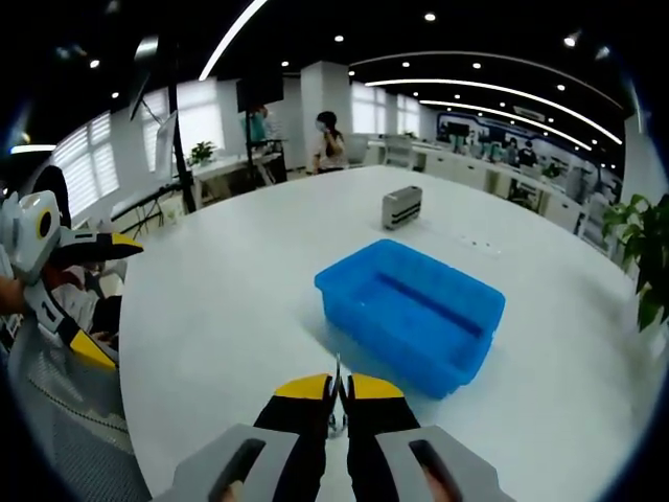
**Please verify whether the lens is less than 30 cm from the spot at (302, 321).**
yep

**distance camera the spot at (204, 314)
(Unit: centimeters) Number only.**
24.1

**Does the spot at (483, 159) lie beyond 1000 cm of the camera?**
nope

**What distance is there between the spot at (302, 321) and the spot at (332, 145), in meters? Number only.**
2.178

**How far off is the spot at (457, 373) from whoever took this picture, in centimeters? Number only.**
12.7

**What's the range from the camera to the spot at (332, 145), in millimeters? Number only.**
1997

